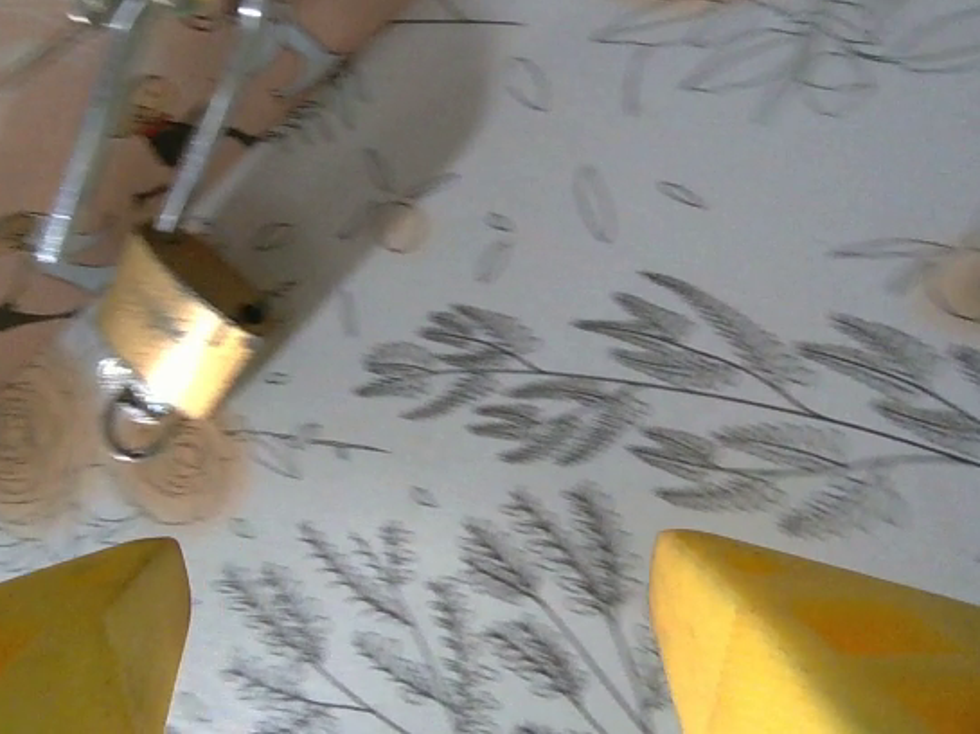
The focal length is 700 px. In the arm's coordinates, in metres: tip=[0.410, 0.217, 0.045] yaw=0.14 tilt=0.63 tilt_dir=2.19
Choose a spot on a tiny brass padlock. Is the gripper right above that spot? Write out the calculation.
Tiny brass padlock: at (180, 330)
Going straight down, the gripper lands at: (472, 524)
Error right in the image ≈ -0.047 m
Error up in the image ≈ 0.035 m
Image right, in the arm's axes = (cos(yaw), sin(yaw)) = (cos(0.14), sin(0.14)) = (0.990, 0.140)
Image up, in the arm's axes = (-sin(yaw), cos(yaw)) = (-0.140, 0.990)
Move = error right × image right + error up × image up = -0.047 × (0.990, 0.140) + 0.035 × (-0.140, 0.990) = (-0.051, 0.028) m
Goal = tip + move = (0.410, 0.217) + (-0.051, 0.028) = (0.359, 0.245) m
Distance to move = √((-0.051)² + 0.028²) = 0.058 m
Lined up (within 0.02 m)? 0.058 ≥ 0.02, so no
